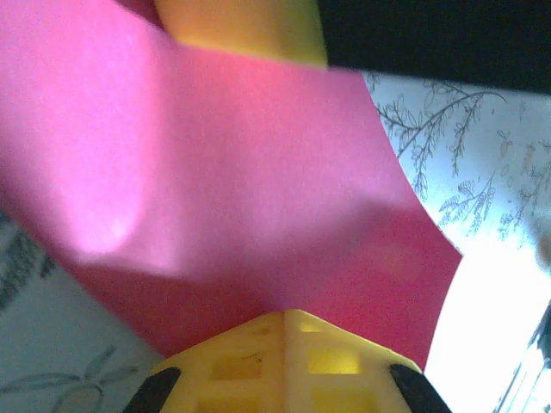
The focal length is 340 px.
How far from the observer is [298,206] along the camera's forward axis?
0.303 feet

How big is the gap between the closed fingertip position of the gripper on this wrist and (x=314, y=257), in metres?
0.02

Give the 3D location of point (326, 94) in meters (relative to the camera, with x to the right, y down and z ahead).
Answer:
(0.014, -0.032, 0.095)

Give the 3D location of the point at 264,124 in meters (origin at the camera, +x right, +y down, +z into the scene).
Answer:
(-0.003, -0.020, 0.083)

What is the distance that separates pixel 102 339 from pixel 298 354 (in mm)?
40

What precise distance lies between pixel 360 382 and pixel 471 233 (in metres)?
0.14

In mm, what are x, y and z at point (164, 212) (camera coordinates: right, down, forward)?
(-24, 1, 70)

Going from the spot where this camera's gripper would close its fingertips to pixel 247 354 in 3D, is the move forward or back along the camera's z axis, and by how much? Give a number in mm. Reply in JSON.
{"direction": "back", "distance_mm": 22}

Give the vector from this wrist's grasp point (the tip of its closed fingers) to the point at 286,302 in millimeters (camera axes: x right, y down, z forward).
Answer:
(0, -7, 1)

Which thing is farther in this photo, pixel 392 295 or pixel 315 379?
pixel 392 295

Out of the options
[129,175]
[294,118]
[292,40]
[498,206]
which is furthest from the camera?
[498,206]

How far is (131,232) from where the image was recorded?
66 millimetres

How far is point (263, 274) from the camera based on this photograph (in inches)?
3.46

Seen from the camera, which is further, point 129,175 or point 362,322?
point 362,322

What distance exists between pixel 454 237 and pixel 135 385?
0.467ft

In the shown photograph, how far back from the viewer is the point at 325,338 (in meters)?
0.07

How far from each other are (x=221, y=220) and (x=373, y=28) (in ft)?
0.17

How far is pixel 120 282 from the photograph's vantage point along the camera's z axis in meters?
0.07

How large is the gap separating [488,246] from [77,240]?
194 mm

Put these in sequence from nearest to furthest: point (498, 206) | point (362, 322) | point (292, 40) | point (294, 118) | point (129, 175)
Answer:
point (292, 40) < point (129, 175) < point (294, 118) < point (362, 322) < point (498, 206)

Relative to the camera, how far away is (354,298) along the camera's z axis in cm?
11.3

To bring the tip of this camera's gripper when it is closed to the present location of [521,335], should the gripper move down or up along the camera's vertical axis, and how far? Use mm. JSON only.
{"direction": "down", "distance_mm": 57}

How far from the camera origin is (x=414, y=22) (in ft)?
0.13

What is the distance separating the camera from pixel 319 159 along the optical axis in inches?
3.76

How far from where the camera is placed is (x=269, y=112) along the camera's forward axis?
8.3 centimetres

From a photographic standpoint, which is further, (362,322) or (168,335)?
(362,322)

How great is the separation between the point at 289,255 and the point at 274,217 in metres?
0.01
